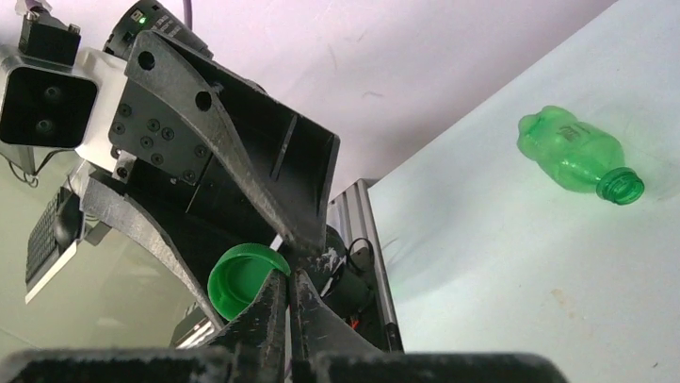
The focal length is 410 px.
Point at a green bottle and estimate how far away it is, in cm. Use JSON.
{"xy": [578, 155], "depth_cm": 37.8}
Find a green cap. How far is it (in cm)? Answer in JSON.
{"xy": [246, 263], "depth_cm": 14.4}
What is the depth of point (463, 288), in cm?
44.9
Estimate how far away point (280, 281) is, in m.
0.125
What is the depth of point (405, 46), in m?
0.655
